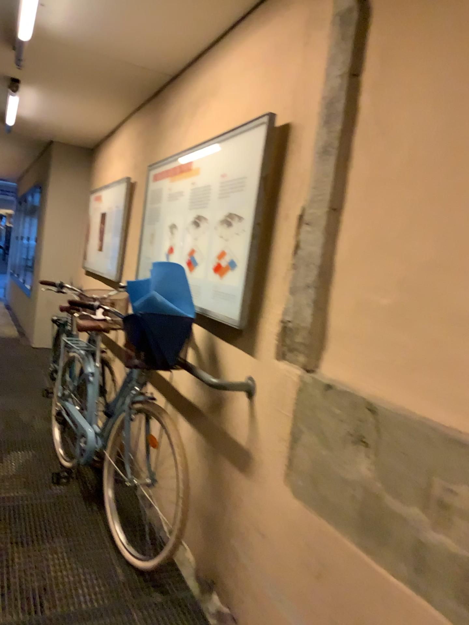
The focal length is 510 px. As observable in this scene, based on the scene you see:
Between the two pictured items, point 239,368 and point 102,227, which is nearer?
point 239,368

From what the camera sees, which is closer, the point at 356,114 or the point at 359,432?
the point at 359,432

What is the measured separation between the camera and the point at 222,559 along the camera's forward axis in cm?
215

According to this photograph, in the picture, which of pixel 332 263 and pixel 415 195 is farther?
pixel 332 263

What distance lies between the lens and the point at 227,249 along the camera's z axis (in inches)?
92.4

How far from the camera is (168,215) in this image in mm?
3184

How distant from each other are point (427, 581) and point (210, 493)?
4.16 ft

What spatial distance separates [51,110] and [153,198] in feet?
5.85

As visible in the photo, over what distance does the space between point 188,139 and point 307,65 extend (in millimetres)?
1215

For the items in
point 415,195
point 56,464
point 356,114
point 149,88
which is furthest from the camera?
point 149,88

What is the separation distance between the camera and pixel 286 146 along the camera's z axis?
209 cm

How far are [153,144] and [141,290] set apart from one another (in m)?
1.85

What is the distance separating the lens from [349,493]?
1.52m

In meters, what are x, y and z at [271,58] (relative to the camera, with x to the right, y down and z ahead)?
(0.17, -1.11, 2.31)

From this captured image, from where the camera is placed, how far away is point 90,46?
124 inches

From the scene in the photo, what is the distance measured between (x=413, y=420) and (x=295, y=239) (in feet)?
2.80

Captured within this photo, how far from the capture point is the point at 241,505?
2.06 meters

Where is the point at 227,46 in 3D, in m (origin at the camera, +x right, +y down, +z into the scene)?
(-0.03, -1.41, 2.79)

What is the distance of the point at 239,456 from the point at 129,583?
685 mm

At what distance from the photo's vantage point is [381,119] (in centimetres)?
163

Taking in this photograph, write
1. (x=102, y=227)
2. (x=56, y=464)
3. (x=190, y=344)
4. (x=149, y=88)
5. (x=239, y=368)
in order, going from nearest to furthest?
(x=239, y=368) < (x=190, y=344) < (x=56, y=464) < (x=149, y=88) < (x=102, y=227)

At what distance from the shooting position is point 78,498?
109 inches

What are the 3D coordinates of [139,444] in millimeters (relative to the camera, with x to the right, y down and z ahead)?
(-421, 619, 2297)
